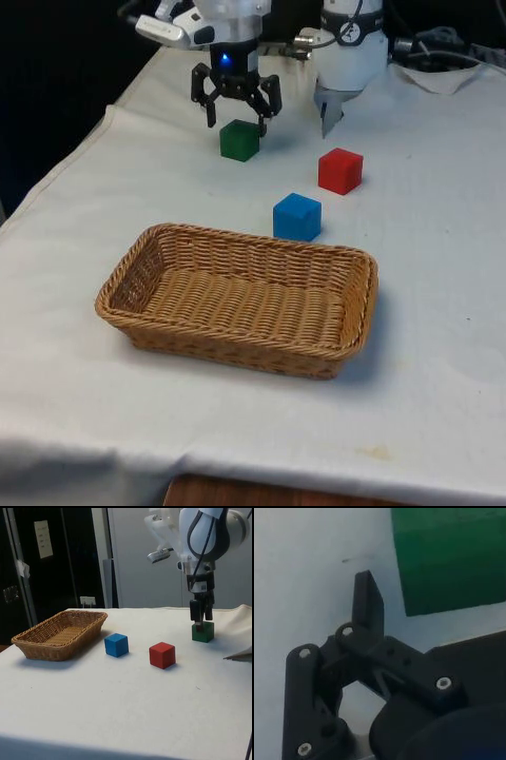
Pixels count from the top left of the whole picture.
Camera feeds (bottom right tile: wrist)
What depth would a depth sensor at the camera report for the green block at (450, 533), in inches? Leave out the unit.
8.7
From this vantage point, how far off is pixel (471, 517), in inches? Leave out the unit.
8.7
I'd like the distance from the camera to pixel (256, 522). Use inches. Leave out the unit.
10.7
Is the distance from the camera to pixel (452, 691) smaller than the distance from the camera to pixel (296, 582)?
Yes.
closest to cam between pixel (267, 669) and pixel (355, 536)?
pixel (355, 536)
Please compute the straight-line distance between the green block at (450, 533) and pixel (296, 582). Use inches. Leave out the unit.
4.2
